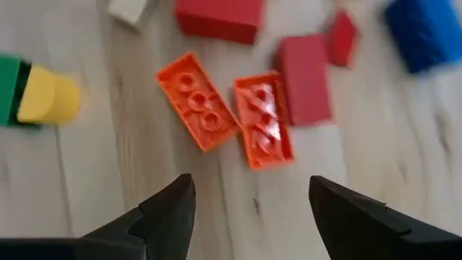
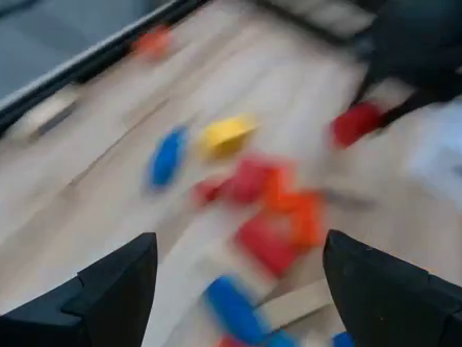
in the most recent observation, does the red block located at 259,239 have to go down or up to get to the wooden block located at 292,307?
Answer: down
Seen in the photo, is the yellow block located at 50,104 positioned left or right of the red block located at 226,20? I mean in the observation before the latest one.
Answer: left
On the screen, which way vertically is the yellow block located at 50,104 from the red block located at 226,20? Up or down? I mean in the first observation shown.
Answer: down
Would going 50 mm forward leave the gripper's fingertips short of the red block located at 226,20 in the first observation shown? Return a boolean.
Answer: true
